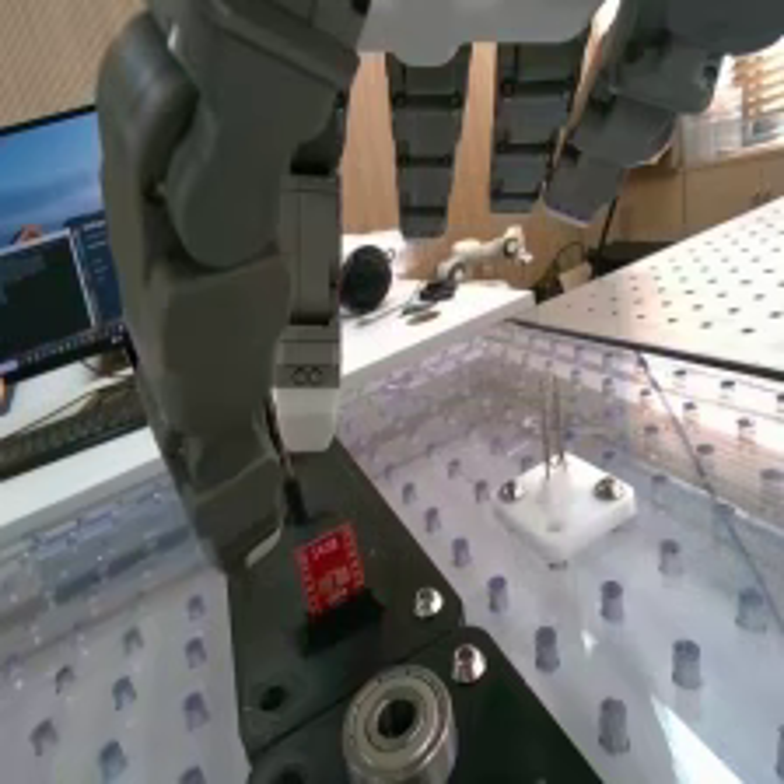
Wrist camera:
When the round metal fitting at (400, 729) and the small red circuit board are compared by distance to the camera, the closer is the round metal fitting.
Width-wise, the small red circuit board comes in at 0.020 m.
